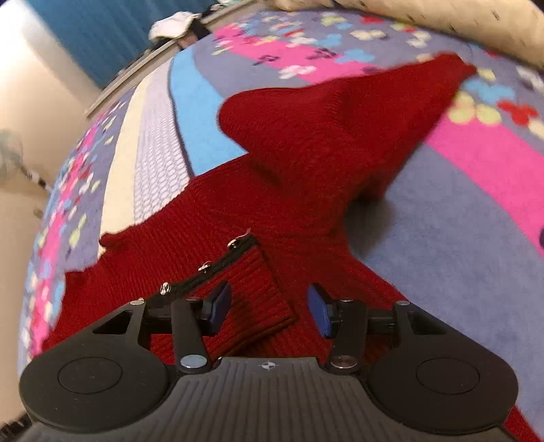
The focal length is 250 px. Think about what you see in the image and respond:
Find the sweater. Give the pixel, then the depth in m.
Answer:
[306,143], 0.153 m

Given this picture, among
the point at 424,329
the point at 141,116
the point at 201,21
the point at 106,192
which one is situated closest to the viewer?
the point at 424,329

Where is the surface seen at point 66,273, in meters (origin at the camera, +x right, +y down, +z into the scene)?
(-0.295, 0.066, 0.282)

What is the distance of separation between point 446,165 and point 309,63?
1.069 ft

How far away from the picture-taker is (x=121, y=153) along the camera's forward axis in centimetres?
51.0

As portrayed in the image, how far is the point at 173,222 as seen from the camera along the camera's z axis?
0.247 m

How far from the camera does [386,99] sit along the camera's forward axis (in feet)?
0.746

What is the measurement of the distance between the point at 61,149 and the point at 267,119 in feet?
6.521

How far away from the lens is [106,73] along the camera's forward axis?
1.627 meters

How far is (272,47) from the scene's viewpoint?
1.657 feet

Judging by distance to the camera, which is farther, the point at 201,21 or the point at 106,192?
the point at 201,21

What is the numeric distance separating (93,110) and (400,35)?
1.882 metres

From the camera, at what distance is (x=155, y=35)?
1.270 m

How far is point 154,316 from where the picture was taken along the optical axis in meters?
0.085

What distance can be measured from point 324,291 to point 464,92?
12.17 inches

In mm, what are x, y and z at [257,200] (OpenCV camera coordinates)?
(-10, -24, 222)

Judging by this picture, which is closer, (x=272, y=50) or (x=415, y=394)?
(x=415, y=394)

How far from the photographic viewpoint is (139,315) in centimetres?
7.8
